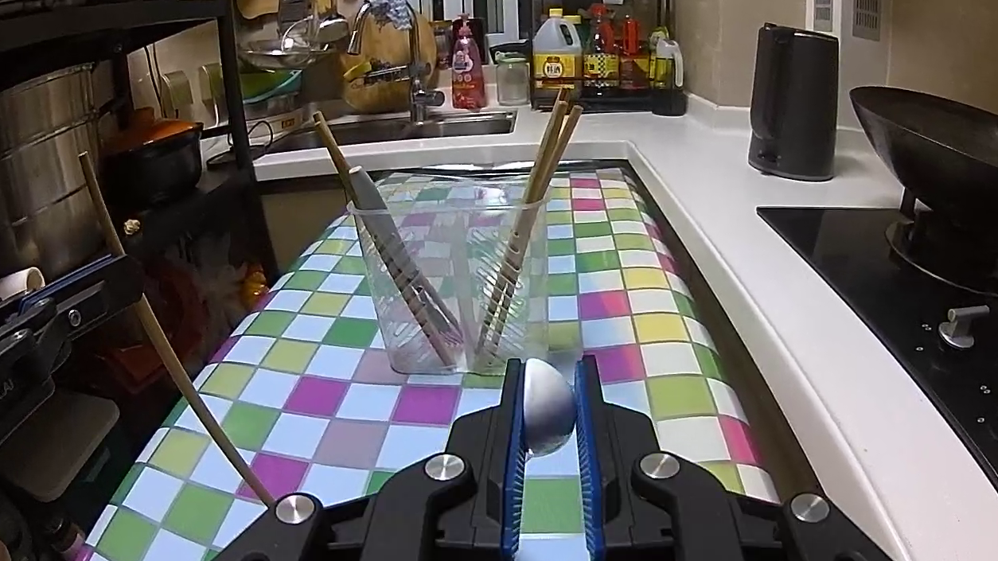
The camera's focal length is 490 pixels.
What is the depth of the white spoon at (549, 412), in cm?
12.7
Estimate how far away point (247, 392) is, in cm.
36.9
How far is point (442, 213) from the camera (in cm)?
34.7
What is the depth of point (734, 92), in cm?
100.2
